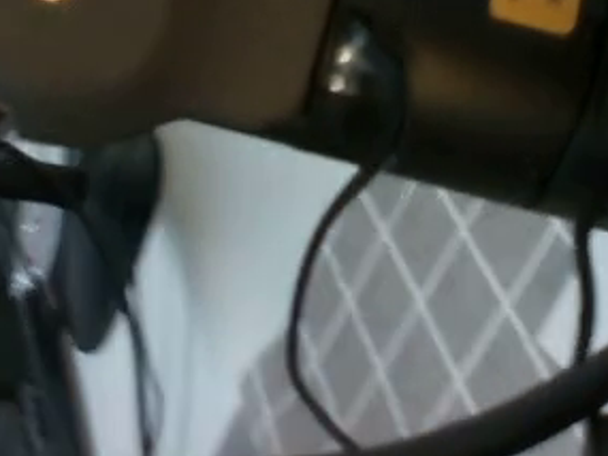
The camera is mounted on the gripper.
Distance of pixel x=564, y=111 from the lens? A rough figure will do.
It's roughly 22 cm from the lens.
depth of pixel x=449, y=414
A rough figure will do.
Close to 50 cm.
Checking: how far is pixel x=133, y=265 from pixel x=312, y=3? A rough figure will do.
Around 67 cm.
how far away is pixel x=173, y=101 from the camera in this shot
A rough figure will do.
Maybe 22 cm.
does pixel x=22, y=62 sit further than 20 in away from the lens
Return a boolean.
False
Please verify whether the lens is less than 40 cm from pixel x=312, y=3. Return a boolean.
True
